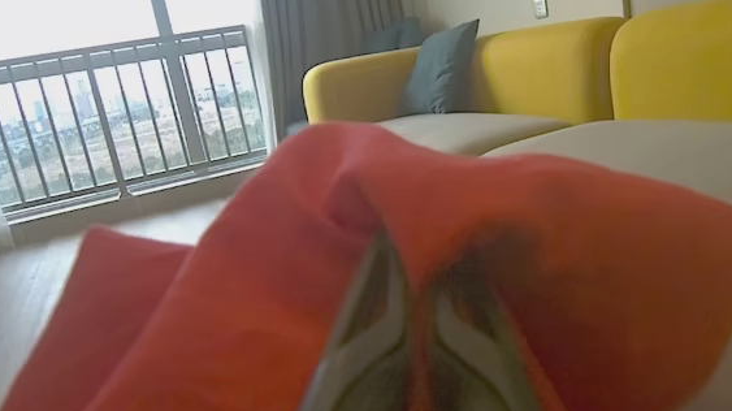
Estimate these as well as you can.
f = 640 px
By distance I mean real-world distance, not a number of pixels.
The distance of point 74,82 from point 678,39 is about 313.0 cm.
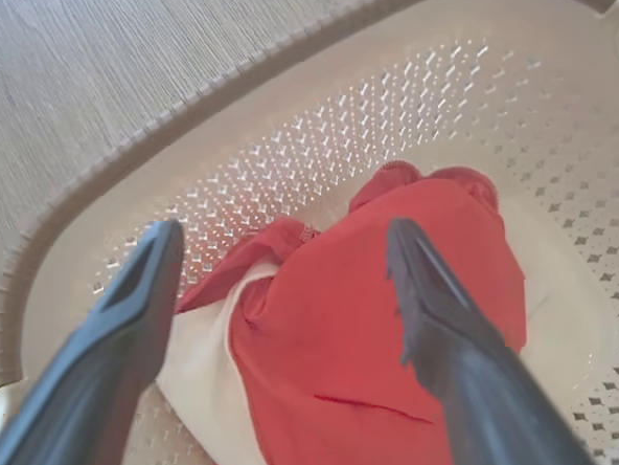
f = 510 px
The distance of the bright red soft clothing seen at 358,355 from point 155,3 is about 31.5 cm.
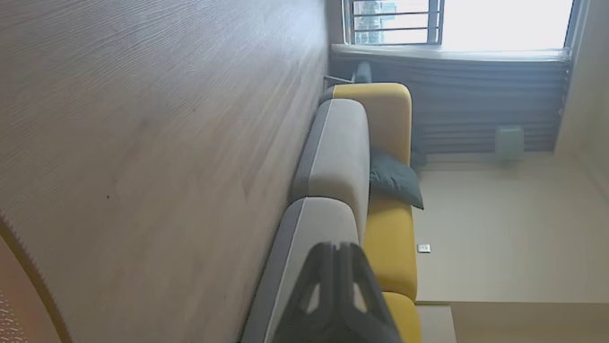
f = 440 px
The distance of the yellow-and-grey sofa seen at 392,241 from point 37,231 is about 206.8 cm.
